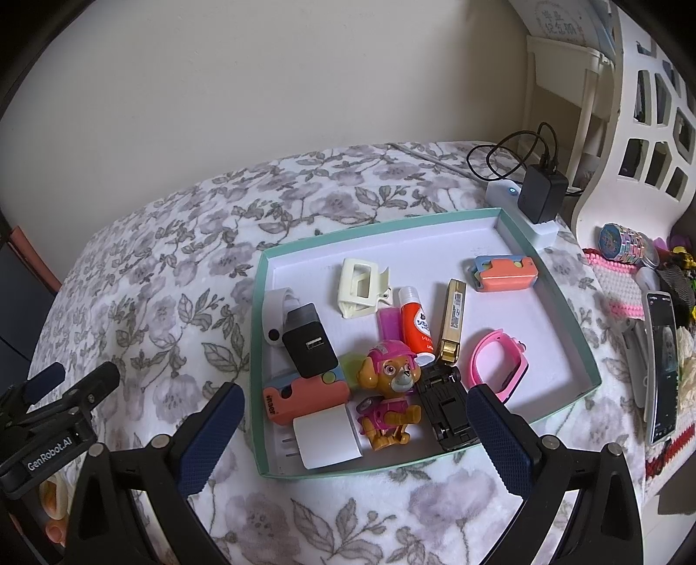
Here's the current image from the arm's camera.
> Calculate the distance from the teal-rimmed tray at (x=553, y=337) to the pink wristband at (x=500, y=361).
69mm
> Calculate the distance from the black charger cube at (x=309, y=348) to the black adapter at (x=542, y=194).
290mm
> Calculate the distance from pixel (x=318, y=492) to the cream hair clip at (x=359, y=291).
177mm
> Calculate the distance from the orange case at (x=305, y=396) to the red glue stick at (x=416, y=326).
105mm
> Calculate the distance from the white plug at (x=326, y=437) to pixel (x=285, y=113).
566mm
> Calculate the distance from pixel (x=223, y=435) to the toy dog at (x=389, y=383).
116mm
